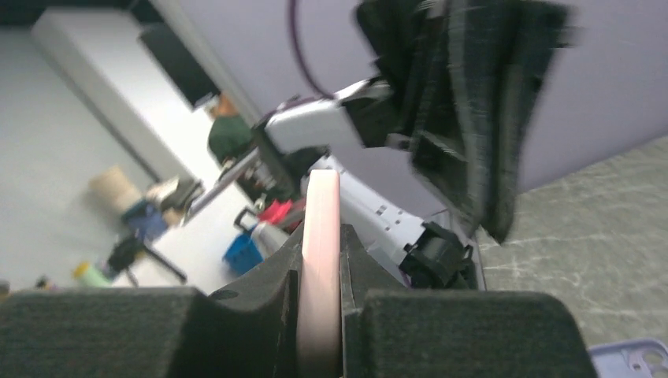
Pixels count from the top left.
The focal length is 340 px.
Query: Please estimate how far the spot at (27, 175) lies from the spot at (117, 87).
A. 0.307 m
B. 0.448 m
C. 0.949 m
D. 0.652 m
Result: C.
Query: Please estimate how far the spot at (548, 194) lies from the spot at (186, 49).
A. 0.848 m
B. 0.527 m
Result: A.
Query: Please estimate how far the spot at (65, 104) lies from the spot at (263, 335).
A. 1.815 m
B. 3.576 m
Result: B.
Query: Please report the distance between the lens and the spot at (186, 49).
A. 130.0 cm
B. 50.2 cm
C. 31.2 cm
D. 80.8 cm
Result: D.
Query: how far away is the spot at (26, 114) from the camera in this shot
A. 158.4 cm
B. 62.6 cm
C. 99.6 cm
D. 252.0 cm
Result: D.
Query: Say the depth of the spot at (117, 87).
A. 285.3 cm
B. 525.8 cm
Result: A.
